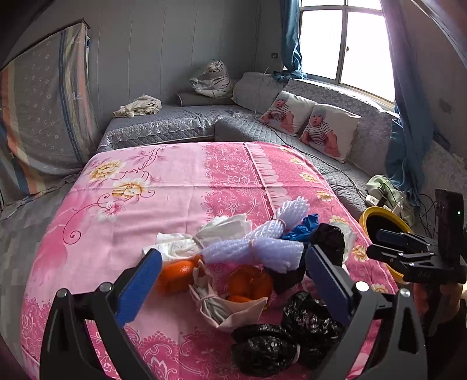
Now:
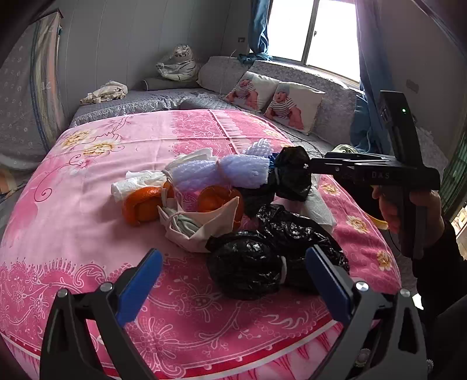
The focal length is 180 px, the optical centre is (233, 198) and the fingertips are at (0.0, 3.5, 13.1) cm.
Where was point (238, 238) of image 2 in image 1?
[261, 334]
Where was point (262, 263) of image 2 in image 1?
[278, 356]
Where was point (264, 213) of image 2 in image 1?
[289, 305]
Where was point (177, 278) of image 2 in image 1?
[204, 350]
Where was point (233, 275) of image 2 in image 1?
[252, 364]
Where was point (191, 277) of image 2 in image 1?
[216, 350]
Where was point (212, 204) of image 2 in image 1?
[242, 284]
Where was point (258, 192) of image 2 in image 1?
[289, 272]
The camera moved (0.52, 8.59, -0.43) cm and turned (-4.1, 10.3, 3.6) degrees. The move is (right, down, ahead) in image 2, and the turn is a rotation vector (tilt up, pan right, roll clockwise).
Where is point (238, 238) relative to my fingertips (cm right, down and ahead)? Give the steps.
In image 1: (261, 334)
Lens distortion: too large to triangulate
Depth ~ 14.9 cm
Right of the camera = (x - centre x) * depth / focal length = (238 - 233) * 14.9 / 180 = 0.4 cm
Down from the camera = (y - centre y) * depth / focal length = (238 - 198) * 14.9 / 180 = 3.3 cm
Offset = (right, down, depth) - fingertips = (0.4, 3.3, 14.9) - (0.0, 3.5, 13.1) = (0.4, -0.2, 1.8) cm
Would closing now pinch that exact spot? no
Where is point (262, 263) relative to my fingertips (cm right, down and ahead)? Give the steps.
In image 1: (278, 356)
Lens distortion: too large to triangulate
Depth ~ 13.7 cm
Right of the camera ~ 2.3 cm
Down from the camera ~ 5.2 cm
Offset = (right, down, depth) - fingertips = (2.3, 5.2, 13.7) - (0.0, 3.5, 13.1) = (2.3, 1.7, 0.6) cm
Would closing now pinch that exact spot? maybe
